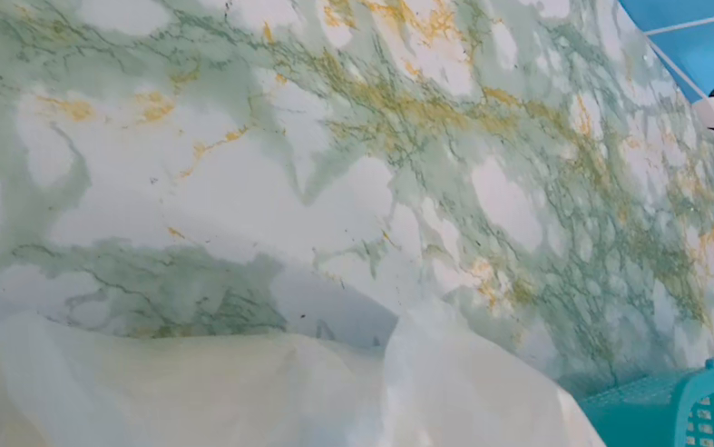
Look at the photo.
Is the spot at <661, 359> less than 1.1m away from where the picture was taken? Yes
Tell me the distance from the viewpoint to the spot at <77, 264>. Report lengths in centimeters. 23.0cm
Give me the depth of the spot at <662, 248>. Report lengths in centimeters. 57.2cm
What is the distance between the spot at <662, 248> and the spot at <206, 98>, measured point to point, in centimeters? 46.6cm
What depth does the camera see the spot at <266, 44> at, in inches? 11.4in
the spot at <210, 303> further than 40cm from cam No
